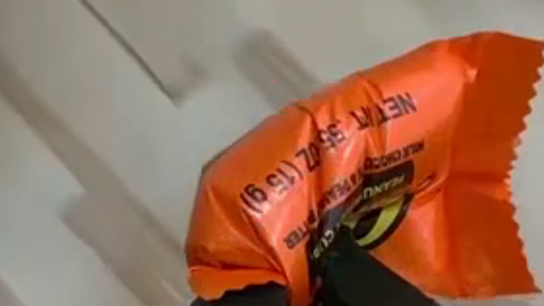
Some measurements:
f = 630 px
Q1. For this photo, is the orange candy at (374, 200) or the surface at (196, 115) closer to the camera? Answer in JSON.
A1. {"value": "orange candy at (374, 200)"}

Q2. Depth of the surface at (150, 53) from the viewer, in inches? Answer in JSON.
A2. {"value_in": 8.9}

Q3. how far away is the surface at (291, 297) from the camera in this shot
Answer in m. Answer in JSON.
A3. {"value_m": 0.082}

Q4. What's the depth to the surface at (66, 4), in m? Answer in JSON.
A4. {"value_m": 0.228}

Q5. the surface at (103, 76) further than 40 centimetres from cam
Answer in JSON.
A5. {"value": false}

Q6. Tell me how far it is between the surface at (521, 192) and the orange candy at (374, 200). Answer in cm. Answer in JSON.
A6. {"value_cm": 14.4}

